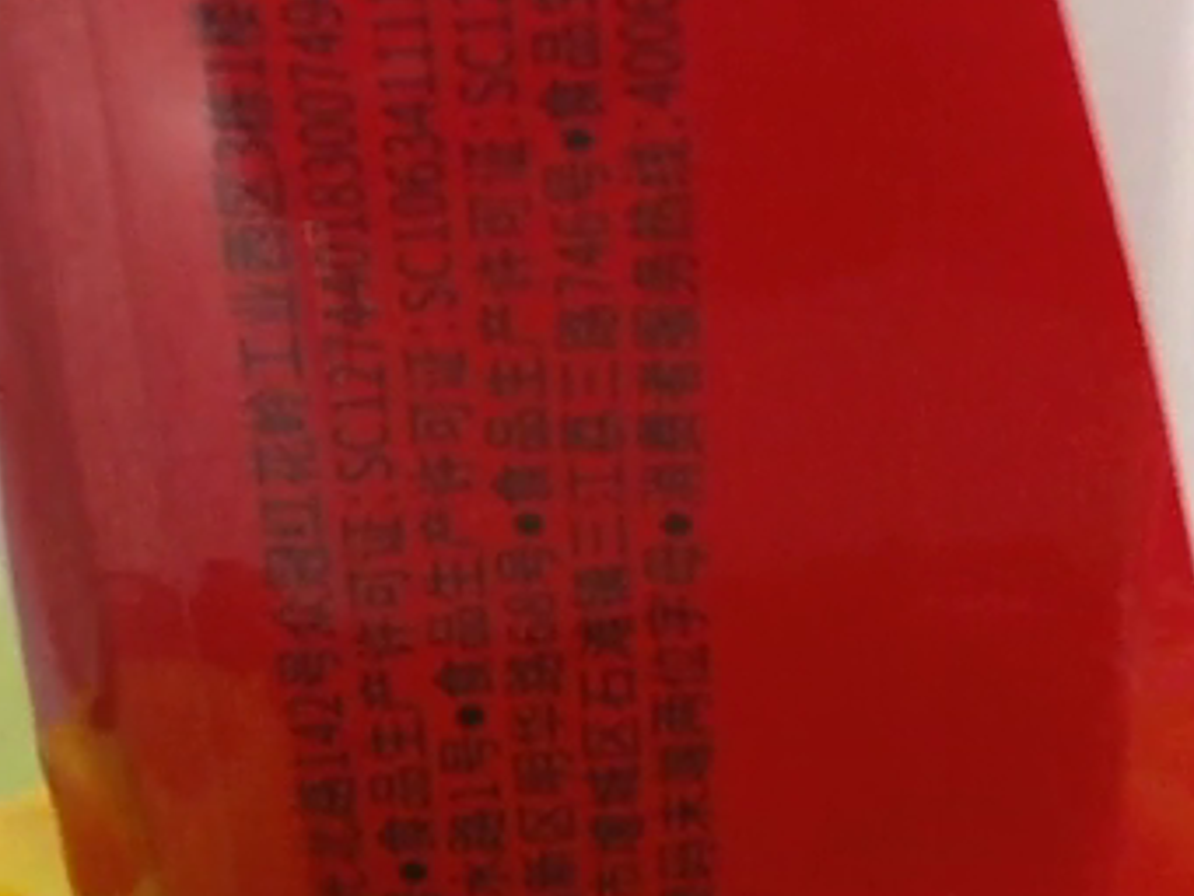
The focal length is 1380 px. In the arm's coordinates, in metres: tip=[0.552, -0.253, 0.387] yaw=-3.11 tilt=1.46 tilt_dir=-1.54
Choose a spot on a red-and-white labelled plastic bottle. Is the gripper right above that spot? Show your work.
Red-and-white labelled plastic bottle: pixel (702, 341)
Spot straight below the gripper: (701, 823)
Offset right in the image: about 0.000 m
Offset up in the image: about -0.016 m (measured parallel to the ground, though from here the point appears above the landing spot)
Image right, in the arm's axes = (cos(yaw), sin(yaw)) = (cos(-3.11), sin(-3.11)) = (-1.000, -0.032)
Image up, in the arm's axes = (-sin(yaw), cos(yaw)) = (0.032, -1.000)
Move = offset right * image right + offset up * image up = 0.000 * (-1.000, -0.032) + (-0.016) * (0.032, -1.000) = (-0.001, 0.016) m
Goal = tip + move = (0.552, -0.253) + (-0.001, 0.016) = (0.551, -0.237) m
Length of the move = sqrt((-0.001)^2 + 0.016^2) = 0.016 m
Lined up (within 0.02 m)? 0.016 < 0.02, so yes
